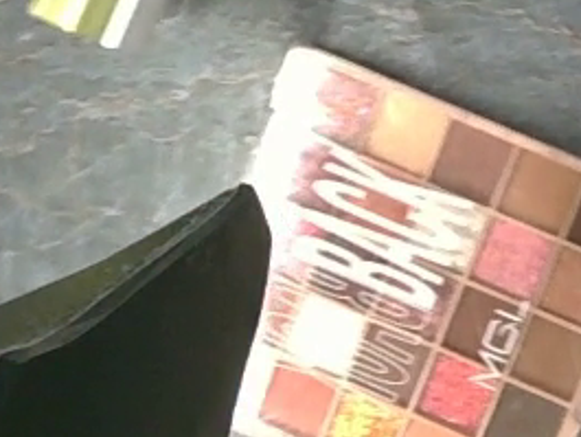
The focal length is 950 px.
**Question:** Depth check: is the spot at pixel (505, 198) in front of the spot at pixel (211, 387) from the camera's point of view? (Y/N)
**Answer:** N

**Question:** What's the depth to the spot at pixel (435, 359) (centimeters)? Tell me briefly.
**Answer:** The camera is 25 centimeters from the spot at pixel (435, 359).

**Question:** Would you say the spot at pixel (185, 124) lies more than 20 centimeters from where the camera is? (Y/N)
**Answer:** Y

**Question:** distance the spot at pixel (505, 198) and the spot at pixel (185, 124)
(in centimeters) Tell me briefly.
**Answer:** approx 9 centimeters

